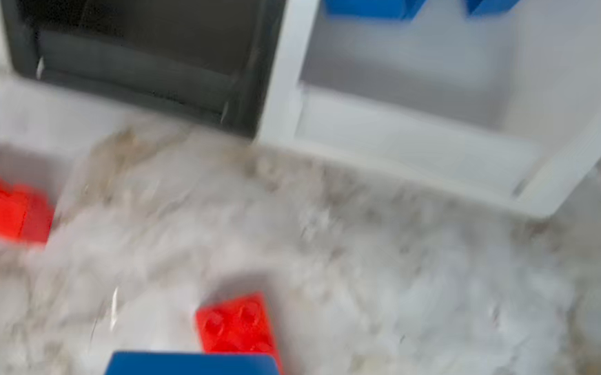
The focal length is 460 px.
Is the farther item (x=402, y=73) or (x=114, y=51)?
(x=402, y=73)

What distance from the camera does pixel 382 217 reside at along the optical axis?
0.779ft

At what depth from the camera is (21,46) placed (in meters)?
0.187

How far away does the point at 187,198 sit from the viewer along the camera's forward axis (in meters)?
0.228

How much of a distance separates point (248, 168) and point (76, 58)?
0.096m

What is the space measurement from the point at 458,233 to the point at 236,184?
0.106m

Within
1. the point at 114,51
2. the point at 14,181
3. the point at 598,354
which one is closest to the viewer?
the point at 114,51

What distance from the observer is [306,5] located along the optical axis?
0.170 meters

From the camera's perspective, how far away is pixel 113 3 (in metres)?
0.233

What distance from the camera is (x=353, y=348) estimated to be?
0.744ft

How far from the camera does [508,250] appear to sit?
0.242 meters

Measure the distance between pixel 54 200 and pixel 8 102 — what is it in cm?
6.0

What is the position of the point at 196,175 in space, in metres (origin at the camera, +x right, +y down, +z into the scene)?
(-0.055, -0.006, 0.230)

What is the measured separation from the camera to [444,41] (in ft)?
0.822

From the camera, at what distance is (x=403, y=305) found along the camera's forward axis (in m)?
0.232

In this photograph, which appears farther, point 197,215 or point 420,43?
point 420,43

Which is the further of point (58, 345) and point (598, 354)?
point (598, 354)

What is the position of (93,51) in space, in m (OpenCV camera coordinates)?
(-0.092, -0.057, 0.191)

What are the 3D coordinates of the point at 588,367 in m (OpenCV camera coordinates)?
(0.120, 0.074, 0.238)

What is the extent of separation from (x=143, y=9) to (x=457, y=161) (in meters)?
0.166

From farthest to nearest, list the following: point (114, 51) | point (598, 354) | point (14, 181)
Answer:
1. point (598, 354)
2. point (14, 181)
3. point (114, 51)

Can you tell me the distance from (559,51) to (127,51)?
18.5cm
